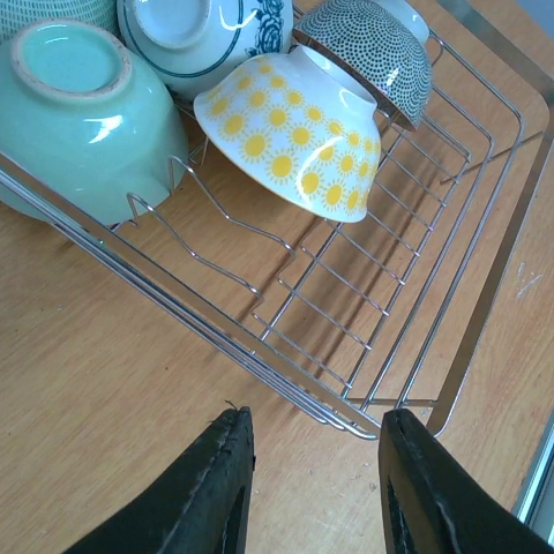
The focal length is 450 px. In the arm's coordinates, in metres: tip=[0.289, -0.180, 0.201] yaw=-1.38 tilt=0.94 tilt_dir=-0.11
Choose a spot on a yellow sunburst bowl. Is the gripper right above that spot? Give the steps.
Yellow sunburst bowl: pixel (290, 118)
Where the gripper would land: (190, 458)
Offset right in the picture: about 0.012 m
Offset up in the picture: about 0.152 m
Picture right, in the arm's axes = (cos(yaw), sin(yaw)) = (cos(-1.38), sin(-1.38)) = (0.190, -0.982)
Picture up, in the arm's axes = (-sin(yaw), cos(yaw)) = (0.982, 0.190)
Move = offset right * picture right + offset up * picture up = 0.012 * (0.190, -0.982) + 0.152 * (0.982, 0.190) = (0.152, 0.017) m
Target = tip + move = (0.289, -0.180) + (0.152, 0.017) = (0.441, -0.163) m
Length of the move = sqrt(0.152^2 + 0.017^2) = 0.153 m
Lined up (within 0.02 m)? 0.153 >= 0.02, so no
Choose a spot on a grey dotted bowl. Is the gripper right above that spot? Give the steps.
Grey dotted bowl: pixel (357, 34)
Where the gripper would land: (190, 458)
Offset right in the picture: about 0.054 m
Offset up in the picture: about 0.241 m
Picture right, in the arm's axes = (cos(yaw), sin(yaw)) = (cos(-1.38), sin(-1.38)) = (0.190, -0.982)
Picture up, in the arm's axes = (-sin(yaw), cos(yaw)) = (0.982, 0.190)
Move = offset right * picture right + offset up * picture up = 0.054 * (0.190, -0.982) + 0.241 * (0.982, 0.190) = (0.247, -0.007) m
Target = tip + move = (0.289, -0.180) + (0.247, -0.007) = (0.536, -0.187) m
Length of the move = sqrt(0.247^2 + (-0.007)^2) = 0.247 m
Lined up (within 0.02 m)? 0.247 >= 0.02, so no
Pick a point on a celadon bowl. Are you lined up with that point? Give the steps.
Celadon bowl: pixel (61, 97)
Where the gripper would land: (190, 458)
Offset right in the picture: about -0.093 m
Offset up in the picture: about 0.152 m
Picture right, in the arm's axes = (cos(yaw), sin(yaw)) = (cos(-1.38), sin(-1.38)) = (0.190, -0.982)
Picture up, in the arm's axes = (-sin(yaw), cos(yaw)) = (0.982, 0.190)
Move = offset right * picture right + offset up * picture up = -0.093 * (0.190, -0.982) + 0.152 * (0.982, 0.190) = (0.132, 0.120) m
Target = tip + move = (0.289, -0.180) + (0.132, 0.120) = (0.421, -0.060) m
Length of the move = sqrt(0.132^2 + 0.120^2) = 0.178 m
Lined up (within 0.02 m)? 0.178 >= 0.02, so no
